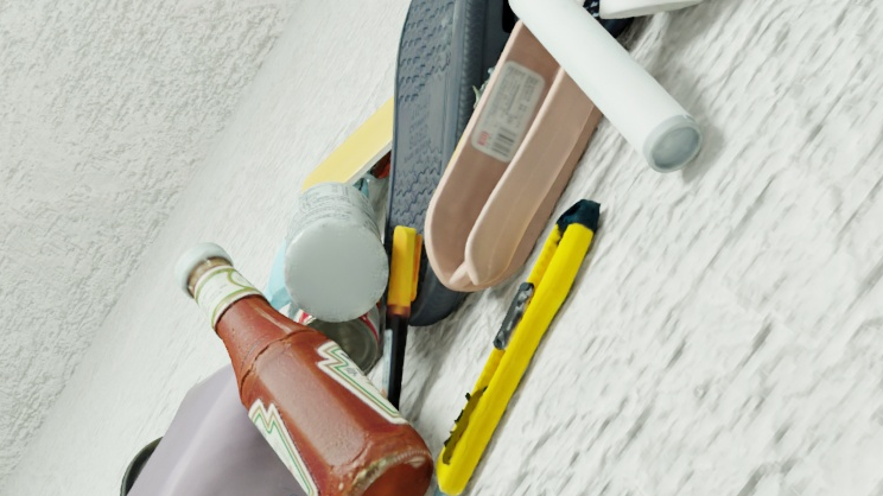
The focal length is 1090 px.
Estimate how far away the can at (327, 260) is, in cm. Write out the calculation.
Opposite edges: (333, 181), (333, 323)
True size across the view ≈ 8.5 cm
Size in the image = 323 − 181 = 142 px
Distance = focal length × true size ÷ size in the image = 1090 × 8.5 ÷ 142 = 65.2 cm
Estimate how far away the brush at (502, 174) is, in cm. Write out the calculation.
Opposite edges: (558, 66), (447, 288)
True size across the view ≈ 12.8 cm
Size in the image = √((558 − 447)² + (288 − 66)²) = 248 px
Distance = focal length × true size ÷ size in the image = 1090 × 12.8 ÷ 248 = 56.3 cm
